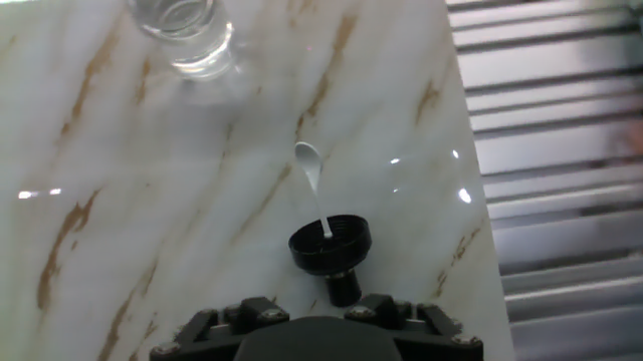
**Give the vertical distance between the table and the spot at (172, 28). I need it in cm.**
~9.4 cm.

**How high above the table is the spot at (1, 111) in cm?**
~0.0 cm.

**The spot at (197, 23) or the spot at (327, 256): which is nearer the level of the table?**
The spot at (327, 256).

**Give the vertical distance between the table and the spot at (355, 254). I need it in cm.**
~5.8 cm.

